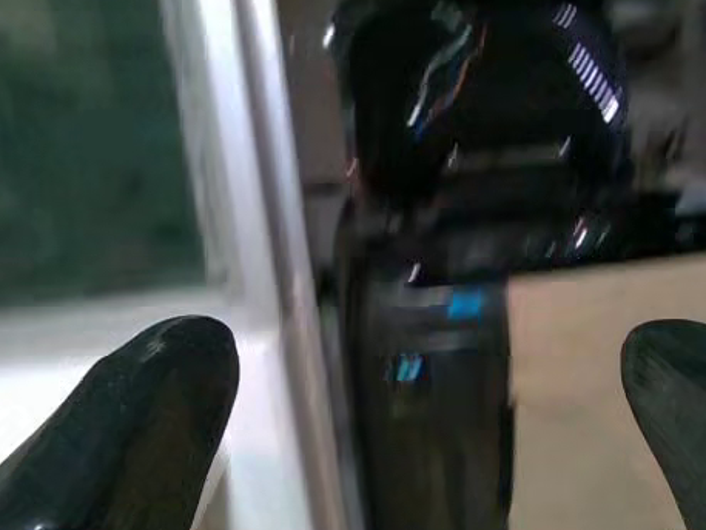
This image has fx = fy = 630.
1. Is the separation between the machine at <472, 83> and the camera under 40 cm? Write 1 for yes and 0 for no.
0
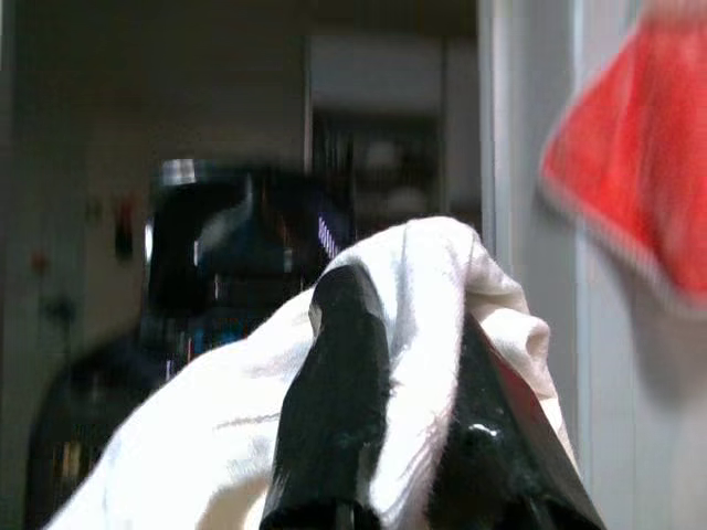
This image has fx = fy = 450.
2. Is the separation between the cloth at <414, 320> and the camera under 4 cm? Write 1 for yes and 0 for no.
0
